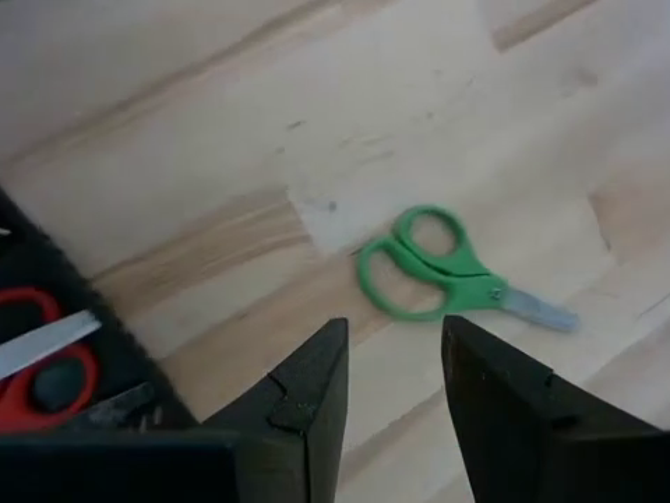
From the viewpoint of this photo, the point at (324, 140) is 20.3 cm away.
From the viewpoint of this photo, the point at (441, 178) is 21.6 cm away.
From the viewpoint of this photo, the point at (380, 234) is 21.1 cm away.
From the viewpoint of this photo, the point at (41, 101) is 18.0 cm away.
